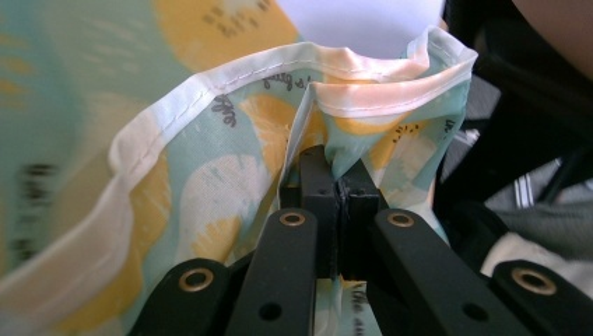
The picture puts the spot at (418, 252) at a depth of 6.3 cm.
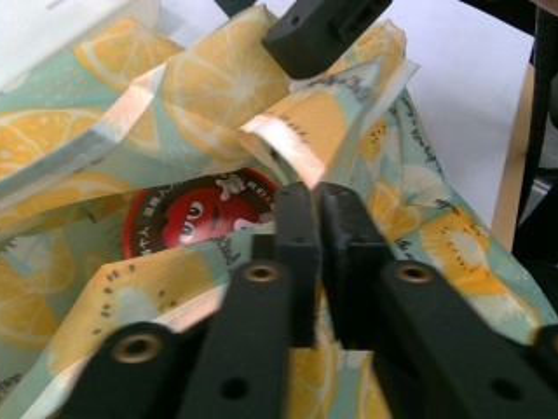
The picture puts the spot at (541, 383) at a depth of 4.9 cm.
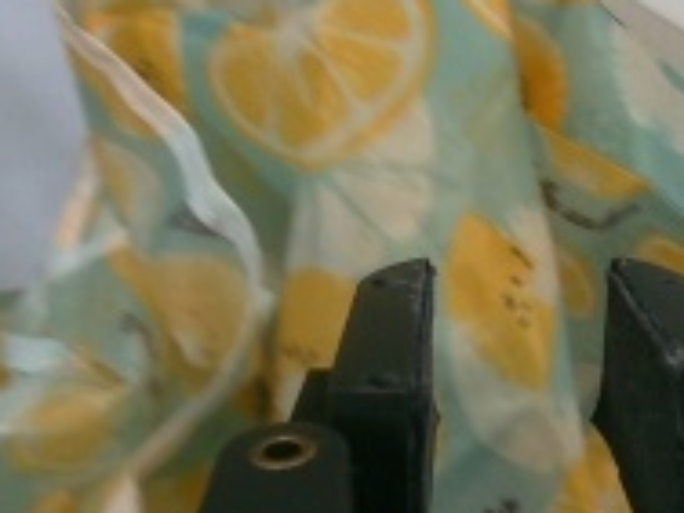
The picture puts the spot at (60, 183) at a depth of 35.5 cm.
